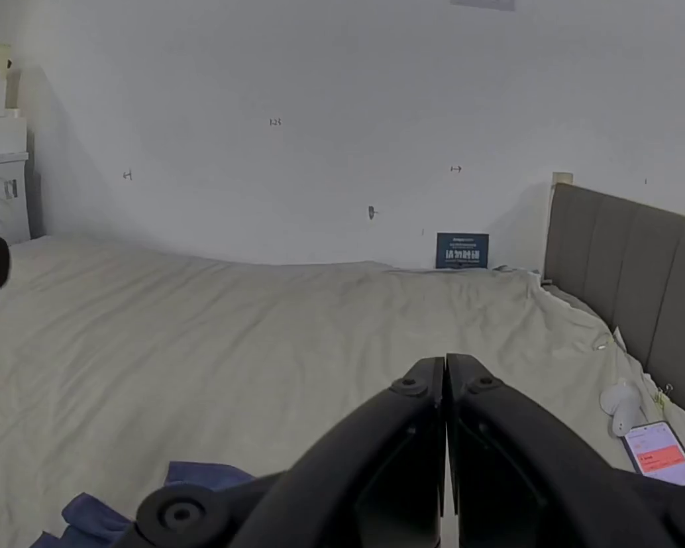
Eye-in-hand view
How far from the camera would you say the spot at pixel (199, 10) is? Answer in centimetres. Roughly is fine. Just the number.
109
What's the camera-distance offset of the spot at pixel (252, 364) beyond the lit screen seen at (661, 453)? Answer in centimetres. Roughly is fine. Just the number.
34
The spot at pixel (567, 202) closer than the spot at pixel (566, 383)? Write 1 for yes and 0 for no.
0
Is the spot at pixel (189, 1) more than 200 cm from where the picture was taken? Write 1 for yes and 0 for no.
0
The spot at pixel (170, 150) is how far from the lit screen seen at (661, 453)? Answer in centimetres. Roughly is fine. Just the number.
155
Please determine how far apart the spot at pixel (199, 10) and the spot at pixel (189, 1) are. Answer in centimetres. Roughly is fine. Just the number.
7
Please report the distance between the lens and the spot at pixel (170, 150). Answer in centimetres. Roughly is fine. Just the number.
127
